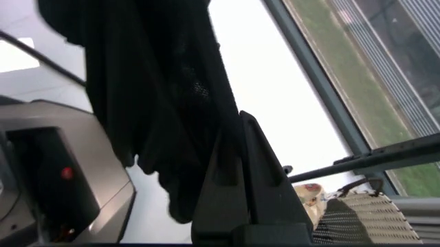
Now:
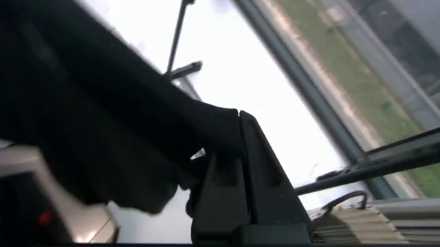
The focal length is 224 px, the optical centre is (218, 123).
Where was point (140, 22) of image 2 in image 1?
hidden
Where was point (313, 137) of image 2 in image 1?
[323, 130]
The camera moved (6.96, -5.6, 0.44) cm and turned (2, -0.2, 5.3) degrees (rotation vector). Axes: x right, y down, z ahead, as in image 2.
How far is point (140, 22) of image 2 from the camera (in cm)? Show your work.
Same point in image 1: hidden, so can't triangulate
Estimated depth ≈ 121.9 cm
